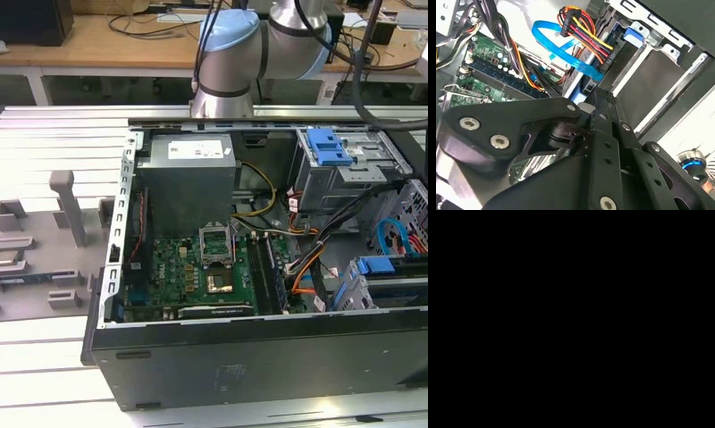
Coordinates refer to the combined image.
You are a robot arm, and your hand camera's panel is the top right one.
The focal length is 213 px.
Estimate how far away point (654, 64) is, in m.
0.293
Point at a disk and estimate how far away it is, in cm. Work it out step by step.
Position in the image: (631, 36)
Opposite edges: (625, 32), (643, 43)
Span in the image = √((643 - 625)² + (43 - 32)²) = 21 px
Actual span ≈ 1.9 cm
Depth = focal length · actual span / span in the image = 213 · 1.9 / 21 = 19.3 cm
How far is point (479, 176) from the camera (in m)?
0.067
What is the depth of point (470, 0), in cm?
23.3
